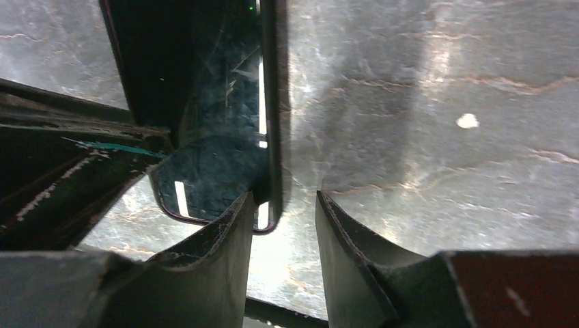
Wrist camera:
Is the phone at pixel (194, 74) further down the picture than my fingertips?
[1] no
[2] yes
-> [1]
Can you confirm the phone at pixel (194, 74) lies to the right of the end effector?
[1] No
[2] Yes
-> [1]
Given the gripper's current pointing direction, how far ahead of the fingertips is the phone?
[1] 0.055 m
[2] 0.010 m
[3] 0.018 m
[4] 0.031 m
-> [4]
